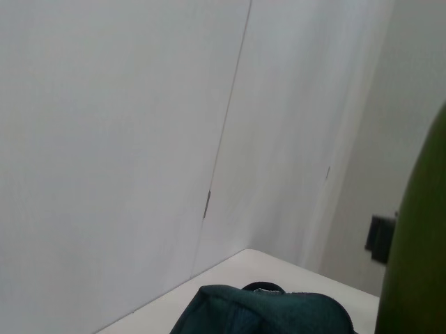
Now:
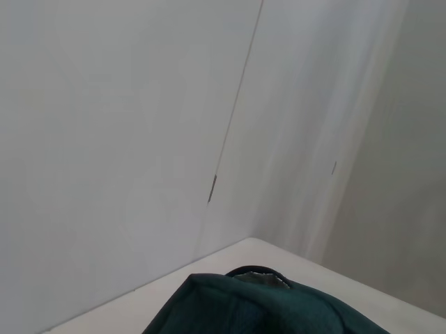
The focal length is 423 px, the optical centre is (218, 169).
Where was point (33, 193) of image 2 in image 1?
[27, 226]
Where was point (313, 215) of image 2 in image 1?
[309, 220]
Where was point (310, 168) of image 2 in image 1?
[303, 175]
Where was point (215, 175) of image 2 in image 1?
[209, 191]
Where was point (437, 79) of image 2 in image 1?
[424, 80]
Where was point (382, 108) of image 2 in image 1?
[371, 110]
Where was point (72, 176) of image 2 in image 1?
[65, 206]
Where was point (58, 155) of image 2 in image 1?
[50, 188]
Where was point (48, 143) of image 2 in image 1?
[40, 177]
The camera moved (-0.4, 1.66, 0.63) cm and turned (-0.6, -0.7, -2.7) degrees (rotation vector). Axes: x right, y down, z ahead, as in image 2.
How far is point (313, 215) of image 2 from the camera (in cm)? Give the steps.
Match in image 1: (309, 220)
Lens distortion: small
With the camera's turn undone = (309, 220) rotated by (0.6, 0.7, 2.7) degrees = (312, 220)
Disparity in y = 220 - 215 = 5 px, too small to triangulate
Depth ≈ 123.6 cm
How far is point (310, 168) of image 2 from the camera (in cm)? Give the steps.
Match in image 1: (303, 175)
Lens distortion: small
With the camera's turn undone = (303, 175) rotated by (0.6, 0.7, 2.7) degrees = (308, 175)
Disparity in y = 175 - 168 = 7 px, too small to triangulate
Depth ≈ 103.4 cm
